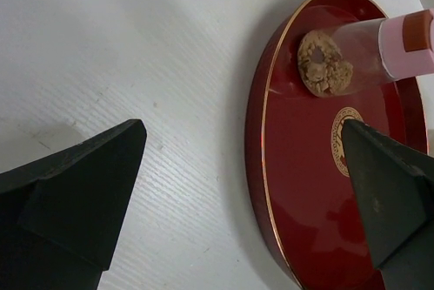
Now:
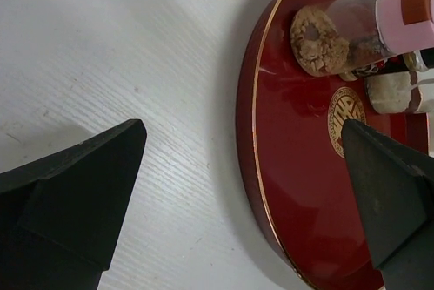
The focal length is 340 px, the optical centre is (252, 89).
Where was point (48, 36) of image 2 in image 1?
[79, 53]
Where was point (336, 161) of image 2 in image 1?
[338, 179]
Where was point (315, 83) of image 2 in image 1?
[320, 103]
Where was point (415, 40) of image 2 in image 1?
[415, 67]
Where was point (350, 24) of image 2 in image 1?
[354, 49]
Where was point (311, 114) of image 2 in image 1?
[316, 133]
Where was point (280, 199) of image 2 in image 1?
[284, 214]
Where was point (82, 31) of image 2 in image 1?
[109, 50]
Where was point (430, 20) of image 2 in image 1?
[429, 48]
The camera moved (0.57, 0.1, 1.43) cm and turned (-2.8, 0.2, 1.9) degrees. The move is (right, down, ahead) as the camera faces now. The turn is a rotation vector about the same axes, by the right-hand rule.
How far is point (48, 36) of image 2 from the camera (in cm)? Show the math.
Match in image 1: (79, 53)
Lens distortion: small
Without the rotation = (79, 53) rotated by (2.8, -0.2, -1.9) degrees = (75, 42)
Parallax in x = 75 - 48 = 27 px
Pixels from centre = 75 - 252 = -177 px
Depth = (focal length * move right - pixels from centre * move ahead) / parallax = (340 * 0.57 - (-177) * 1.43) / 27 = (193.8 - (-253.11)) / 27 = 446.91 / 27 = 16.6 cm
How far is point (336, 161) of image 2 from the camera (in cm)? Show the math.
Match in image 1: (338, 179)
Lens distortion: small
Without the rotation = (338, 179) rotated by (2.8, -0.2, -1.9) degrees = (338, 159)
Parallax in x = 338 - 336 = 2 px, too small to triangulate
Estimated depth ≈ 31.3 cm
